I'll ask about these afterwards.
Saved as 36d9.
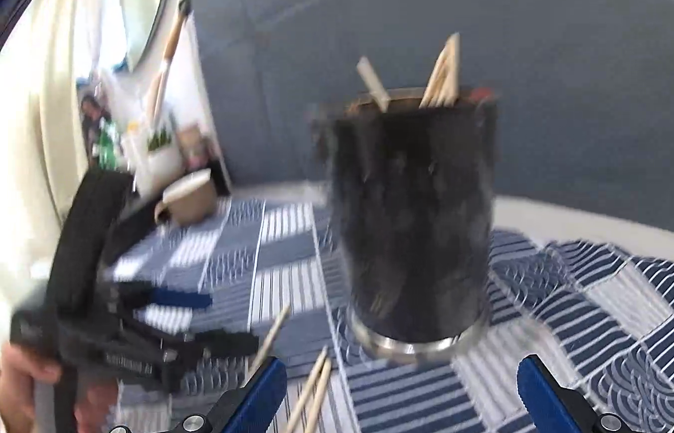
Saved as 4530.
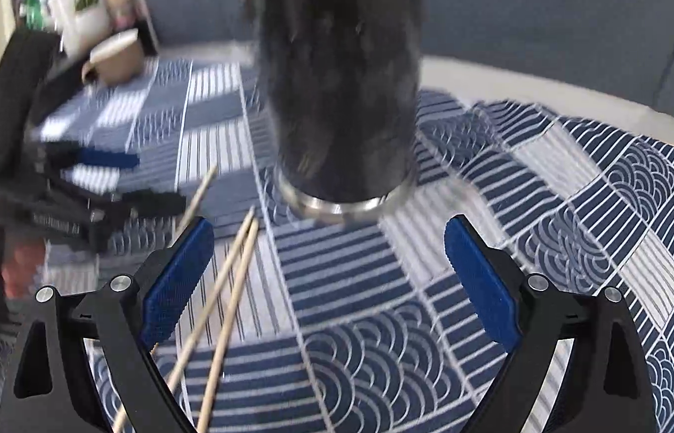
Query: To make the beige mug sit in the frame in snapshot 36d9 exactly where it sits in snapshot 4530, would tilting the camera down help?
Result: Yes
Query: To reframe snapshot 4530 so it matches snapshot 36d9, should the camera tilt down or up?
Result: Up
